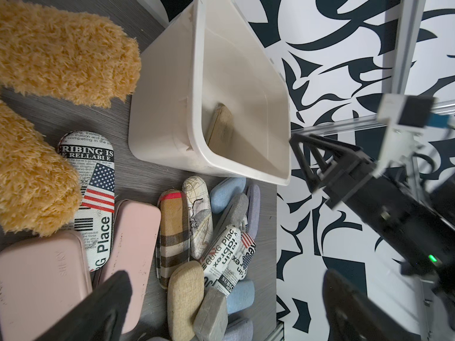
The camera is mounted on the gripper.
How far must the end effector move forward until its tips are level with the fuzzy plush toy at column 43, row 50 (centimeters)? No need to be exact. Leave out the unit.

11

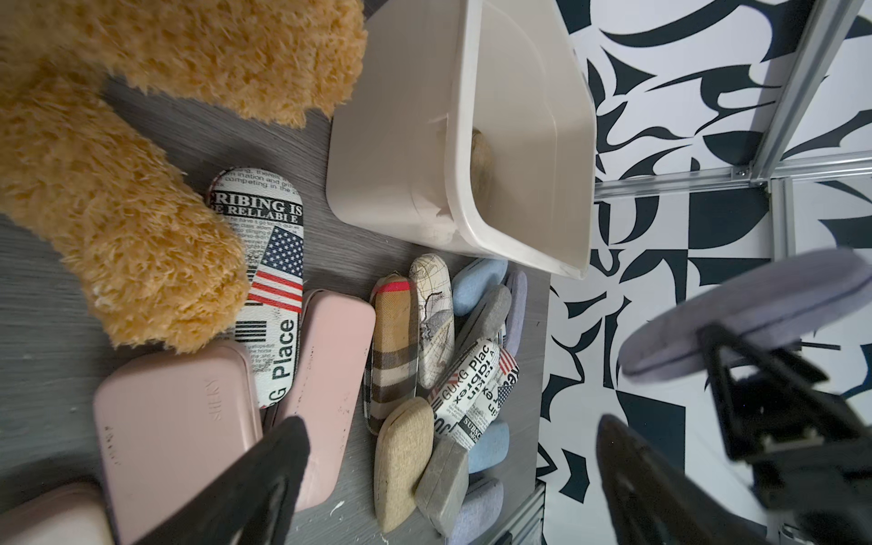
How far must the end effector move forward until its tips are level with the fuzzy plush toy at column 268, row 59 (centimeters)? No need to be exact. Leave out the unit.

8

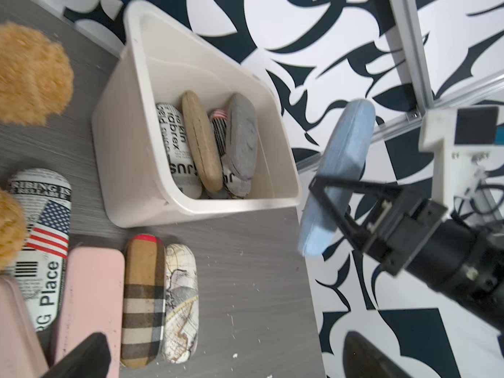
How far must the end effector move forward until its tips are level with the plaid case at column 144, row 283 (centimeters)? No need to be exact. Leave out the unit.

18

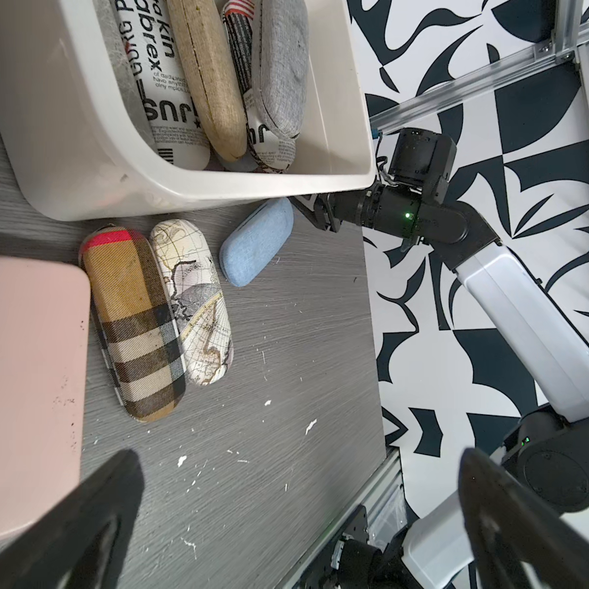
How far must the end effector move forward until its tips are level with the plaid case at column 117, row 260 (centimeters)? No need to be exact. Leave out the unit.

18

